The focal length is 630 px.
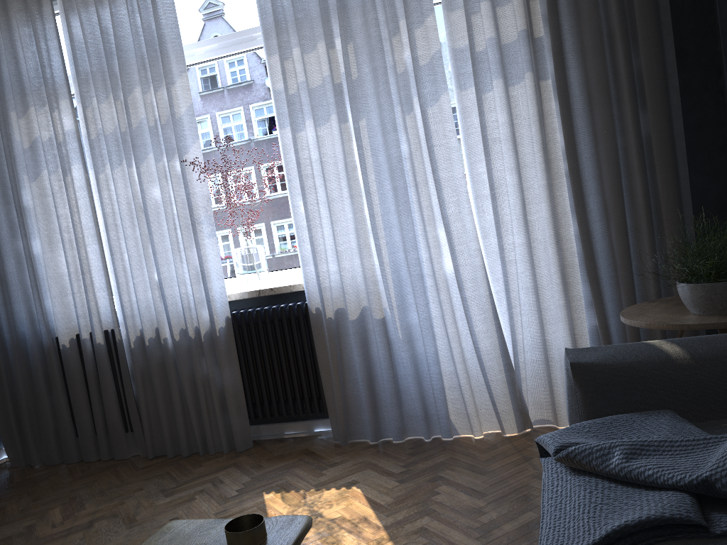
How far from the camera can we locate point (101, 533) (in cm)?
260

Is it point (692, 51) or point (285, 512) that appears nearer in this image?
point (285, 512)

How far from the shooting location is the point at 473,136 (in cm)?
291

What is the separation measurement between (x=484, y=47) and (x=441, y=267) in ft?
3.29

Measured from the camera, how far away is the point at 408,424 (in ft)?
10.3

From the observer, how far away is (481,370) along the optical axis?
9.69 ft

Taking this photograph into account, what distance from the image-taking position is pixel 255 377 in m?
3.35

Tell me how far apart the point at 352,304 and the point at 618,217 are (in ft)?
4.21

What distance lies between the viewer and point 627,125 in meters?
2.73

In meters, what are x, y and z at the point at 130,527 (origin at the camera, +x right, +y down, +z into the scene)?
(-0.97, 1.02, 2.61)

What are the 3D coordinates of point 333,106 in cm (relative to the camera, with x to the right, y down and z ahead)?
(-15, -86, 306)

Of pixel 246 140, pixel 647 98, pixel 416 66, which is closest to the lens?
pixel 647 98

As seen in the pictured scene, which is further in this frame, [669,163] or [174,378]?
[174,378]

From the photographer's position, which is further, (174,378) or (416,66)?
(174,378)

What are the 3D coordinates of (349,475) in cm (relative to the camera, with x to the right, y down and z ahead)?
(-6, 85, 279)

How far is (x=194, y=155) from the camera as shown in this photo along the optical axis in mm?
3250

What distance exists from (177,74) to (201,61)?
0.43 metres

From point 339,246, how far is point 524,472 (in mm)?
1331

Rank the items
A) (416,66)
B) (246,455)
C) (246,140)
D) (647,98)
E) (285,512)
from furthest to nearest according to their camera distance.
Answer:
(246,140)
(246,455)
(416,66)
(647,98)
(285,512)

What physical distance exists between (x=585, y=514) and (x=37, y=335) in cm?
330

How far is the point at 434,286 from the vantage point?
3.00 meters

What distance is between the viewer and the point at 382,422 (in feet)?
10.4

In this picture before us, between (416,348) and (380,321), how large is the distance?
22 centimetres
